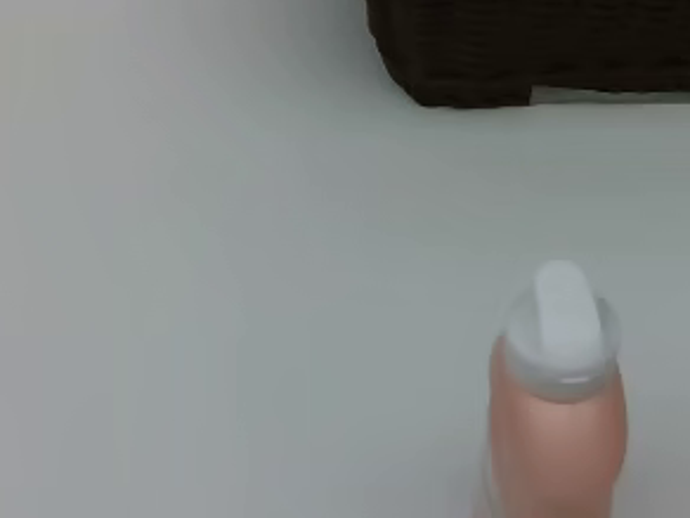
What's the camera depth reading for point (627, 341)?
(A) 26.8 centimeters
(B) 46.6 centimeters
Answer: B
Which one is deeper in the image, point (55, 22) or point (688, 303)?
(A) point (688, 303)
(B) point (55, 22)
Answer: B
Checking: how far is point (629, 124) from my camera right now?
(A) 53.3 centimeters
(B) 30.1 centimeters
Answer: A
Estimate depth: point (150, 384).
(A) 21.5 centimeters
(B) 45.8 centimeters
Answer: B
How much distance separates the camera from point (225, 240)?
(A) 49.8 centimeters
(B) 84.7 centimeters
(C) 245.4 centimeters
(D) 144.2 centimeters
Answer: A
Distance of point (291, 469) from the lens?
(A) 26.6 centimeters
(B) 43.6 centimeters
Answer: B
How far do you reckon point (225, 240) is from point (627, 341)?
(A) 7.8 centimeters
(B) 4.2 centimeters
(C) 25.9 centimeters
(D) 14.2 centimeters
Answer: D
